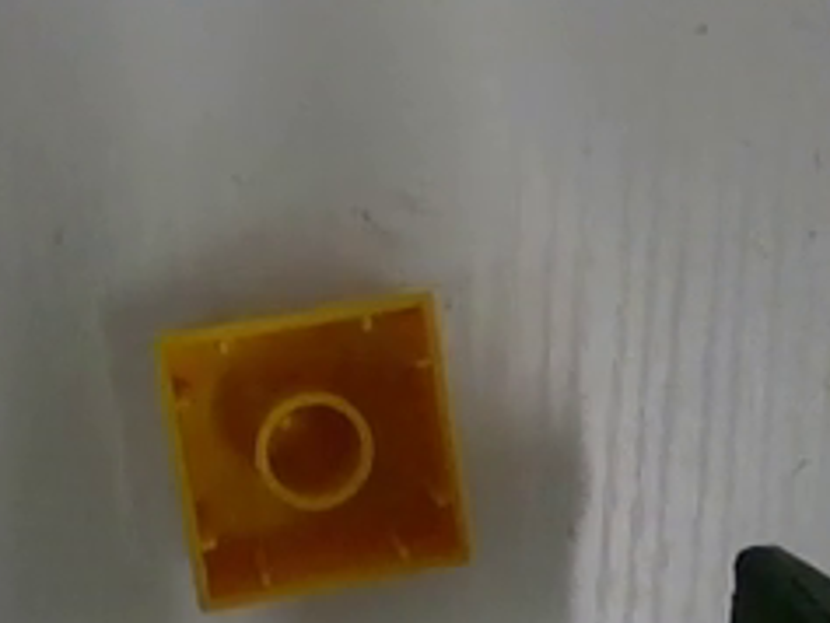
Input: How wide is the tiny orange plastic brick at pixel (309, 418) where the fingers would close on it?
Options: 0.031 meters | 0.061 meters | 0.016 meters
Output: 0.031 meters
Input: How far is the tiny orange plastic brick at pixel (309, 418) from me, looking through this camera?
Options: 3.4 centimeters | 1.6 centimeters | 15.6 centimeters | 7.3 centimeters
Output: 15.6 centimeters
